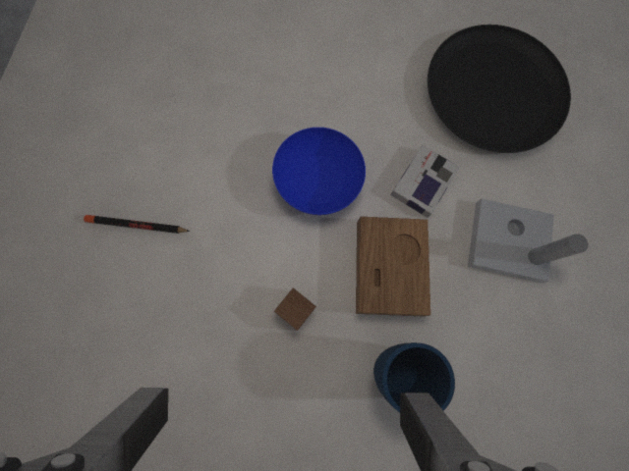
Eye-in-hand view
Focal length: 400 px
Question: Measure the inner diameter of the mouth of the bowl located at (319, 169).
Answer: 9.8 centimeters.

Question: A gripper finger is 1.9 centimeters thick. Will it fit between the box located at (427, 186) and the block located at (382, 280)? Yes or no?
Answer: No.

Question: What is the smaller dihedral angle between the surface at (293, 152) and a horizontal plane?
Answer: 48 deg.

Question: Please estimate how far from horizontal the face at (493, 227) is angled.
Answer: 0 deg.

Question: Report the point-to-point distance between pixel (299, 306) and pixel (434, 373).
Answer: 14.1 centimeters.

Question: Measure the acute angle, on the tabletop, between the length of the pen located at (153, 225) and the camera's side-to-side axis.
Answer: 7 deg.

